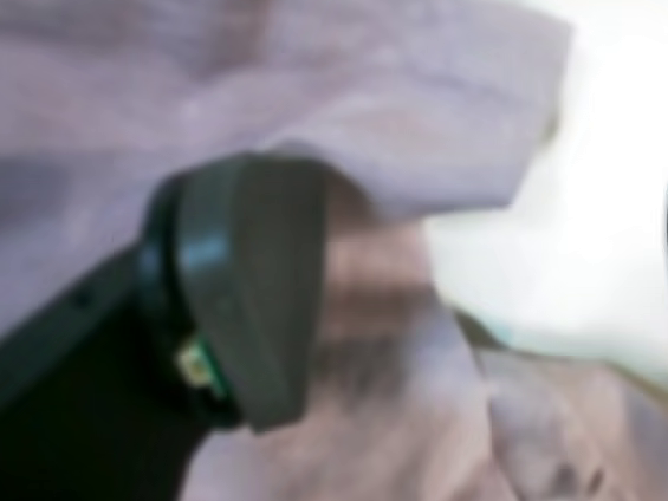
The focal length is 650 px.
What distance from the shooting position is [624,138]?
0.116 meters

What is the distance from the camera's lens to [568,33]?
0.106 meters

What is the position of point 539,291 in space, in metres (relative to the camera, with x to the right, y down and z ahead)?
(0.042, 0.008, 0.129)

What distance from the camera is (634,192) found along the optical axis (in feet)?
0.400

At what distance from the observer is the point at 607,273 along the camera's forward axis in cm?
13.0

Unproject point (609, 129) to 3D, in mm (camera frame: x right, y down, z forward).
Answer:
(52, -23, 115)

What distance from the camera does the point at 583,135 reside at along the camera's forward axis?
0.116 meters

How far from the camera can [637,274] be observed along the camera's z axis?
0.429 feet

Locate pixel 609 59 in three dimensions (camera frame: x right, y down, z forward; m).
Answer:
(0.049, -0.035, 0.109)

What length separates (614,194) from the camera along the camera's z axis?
12.2cm

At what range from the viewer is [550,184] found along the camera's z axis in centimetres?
12.1

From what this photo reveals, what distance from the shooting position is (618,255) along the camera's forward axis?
0.423 feet
